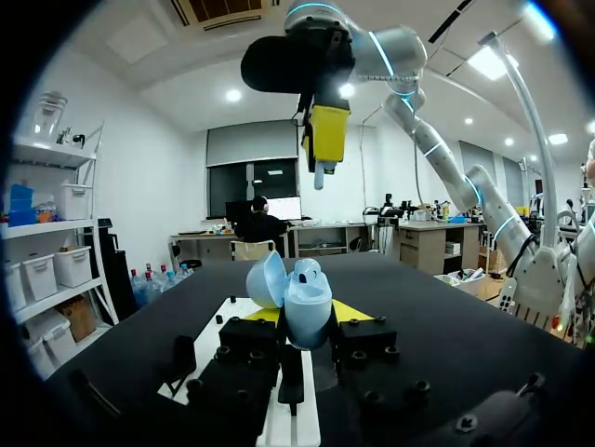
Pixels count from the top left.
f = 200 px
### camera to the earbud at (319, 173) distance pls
I'd say 0.133 m.

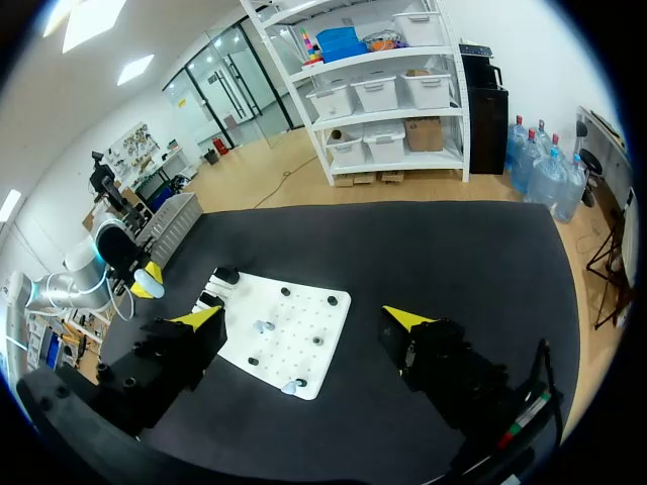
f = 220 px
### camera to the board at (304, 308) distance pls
I'd say 0.298 m.

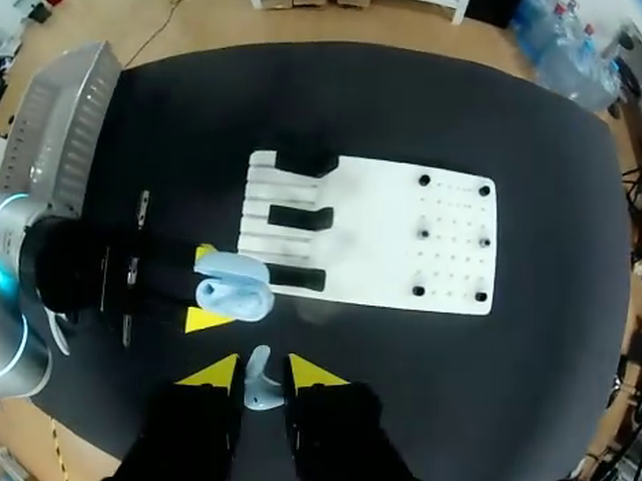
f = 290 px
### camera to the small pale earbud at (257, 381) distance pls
I'd say 0.098 m.

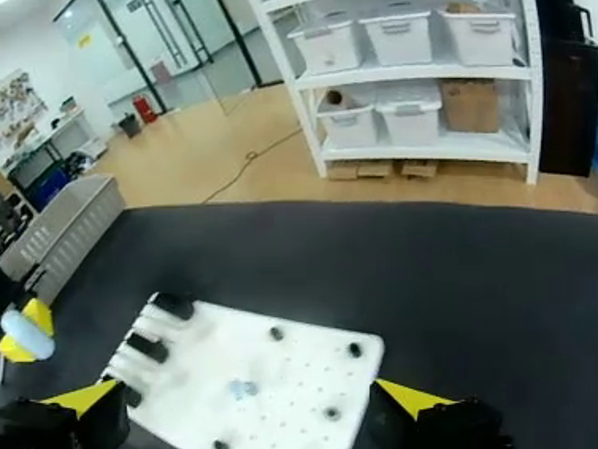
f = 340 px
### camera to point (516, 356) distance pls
I'd say 0.227 m.

